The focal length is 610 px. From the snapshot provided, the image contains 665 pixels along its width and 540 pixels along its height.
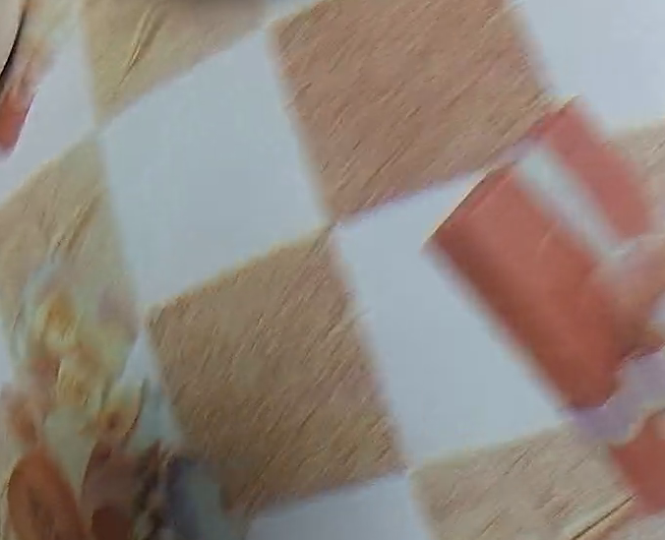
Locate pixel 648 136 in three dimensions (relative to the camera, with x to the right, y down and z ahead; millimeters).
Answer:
(76, -38, 137)

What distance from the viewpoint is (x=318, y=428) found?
16.1 cm

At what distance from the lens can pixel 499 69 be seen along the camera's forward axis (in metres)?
0.152

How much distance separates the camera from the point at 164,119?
186 mm

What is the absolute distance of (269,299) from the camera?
0.553 feet

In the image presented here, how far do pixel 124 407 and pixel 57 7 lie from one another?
16.1 centimetres

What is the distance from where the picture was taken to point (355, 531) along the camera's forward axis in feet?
0.510

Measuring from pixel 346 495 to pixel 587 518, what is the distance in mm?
65

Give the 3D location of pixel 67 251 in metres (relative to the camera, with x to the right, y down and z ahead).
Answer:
(-0.091, -0.012, 0.197)

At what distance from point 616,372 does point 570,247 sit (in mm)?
33

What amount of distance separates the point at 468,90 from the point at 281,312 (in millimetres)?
77

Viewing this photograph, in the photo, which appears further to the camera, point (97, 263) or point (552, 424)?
point (97, 263)

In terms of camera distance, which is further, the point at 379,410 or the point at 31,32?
the point at 31,32

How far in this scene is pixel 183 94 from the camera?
0.184 meters

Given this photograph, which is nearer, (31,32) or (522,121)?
(522,121)

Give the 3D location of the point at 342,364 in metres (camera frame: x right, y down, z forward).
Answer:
(0.003, 0.025, 0.160)

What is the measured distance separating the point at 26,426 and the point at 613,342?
7.82 inches

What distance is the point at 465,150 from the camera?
0.501ft

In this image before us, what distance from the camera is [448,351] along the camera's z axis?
0.150 meters

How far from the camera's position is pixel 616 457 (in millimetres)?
134

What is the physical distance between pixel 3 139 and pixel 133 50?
0.068m
